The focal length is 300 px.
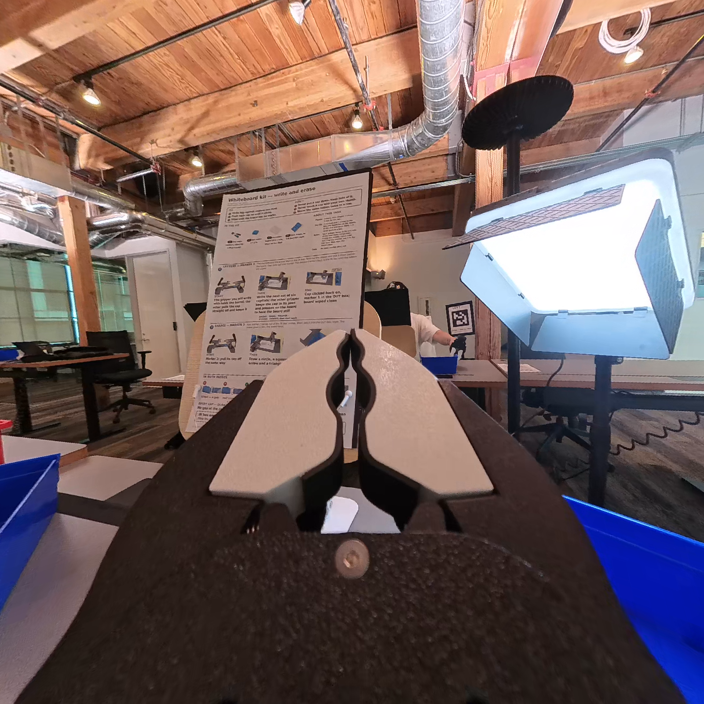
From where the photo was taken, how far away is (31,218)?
13.531ft

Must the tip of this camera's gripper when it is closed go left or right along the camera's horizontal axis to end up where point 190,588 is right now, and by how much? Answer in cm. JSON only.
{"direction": "left", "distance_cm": 2.5}

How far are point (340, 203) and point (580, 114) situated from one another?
165.94 inches

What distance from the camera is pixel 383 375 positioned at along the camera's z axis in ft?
0.32

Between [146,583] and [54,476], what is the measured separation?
728 millimetres

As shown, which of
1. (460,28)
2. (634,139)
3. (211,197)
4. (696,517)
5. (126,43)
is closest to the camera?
(696,517)

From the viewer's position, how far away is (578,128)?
12.063ft

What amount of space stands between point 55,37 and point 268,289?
10.347ft

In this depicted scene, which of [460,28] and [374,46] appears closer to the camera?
[460,28]

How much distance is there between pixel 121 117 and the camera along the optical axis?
10.876ft

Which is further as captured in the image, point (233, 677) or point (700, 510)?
point (700, 510)

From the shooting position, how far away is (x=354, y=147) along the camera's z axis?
289.0cm

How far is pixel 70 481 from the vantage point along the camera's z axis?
2.178 ft

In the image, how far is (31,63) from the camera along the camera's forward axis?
2.59m

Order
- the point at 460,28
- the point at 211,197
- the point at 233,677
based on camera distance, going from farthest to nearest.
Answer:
the point at 211,197 > the point at 460,28 > the point at 233,677

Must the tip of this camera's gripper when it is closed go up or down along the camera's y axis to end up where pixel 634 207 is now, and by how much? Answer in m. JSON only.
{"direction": "up", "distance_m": 0.137}

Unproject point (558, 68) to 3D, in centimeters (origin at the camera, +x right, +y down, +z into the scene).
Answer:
(199.3, -273.6, 284.9)

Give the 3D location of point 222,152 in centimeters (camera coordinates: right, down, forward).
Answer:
(-177.7, -274.4, 406.0)

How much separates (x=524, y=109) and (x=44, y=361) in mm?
3929

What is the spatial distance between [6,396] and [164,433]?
4.20 m

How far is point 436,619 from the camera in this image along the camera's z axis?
0.141 feet

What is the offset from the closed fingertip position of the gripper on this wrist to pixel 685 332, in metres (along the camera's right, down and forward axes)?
(4.056, -0.226, 3.452)

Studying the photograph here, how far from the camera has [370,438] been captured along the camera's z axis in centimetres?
7.6

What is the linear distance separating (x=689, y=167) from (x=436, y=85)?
11.864 ft

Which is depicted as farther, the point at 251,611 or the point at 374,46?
the point at 374,46

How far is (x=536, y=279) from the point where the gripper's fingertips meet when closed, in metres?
0.45

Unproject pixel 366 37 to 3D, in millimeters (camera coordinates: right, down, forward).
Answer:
(120, -2668, 2504)
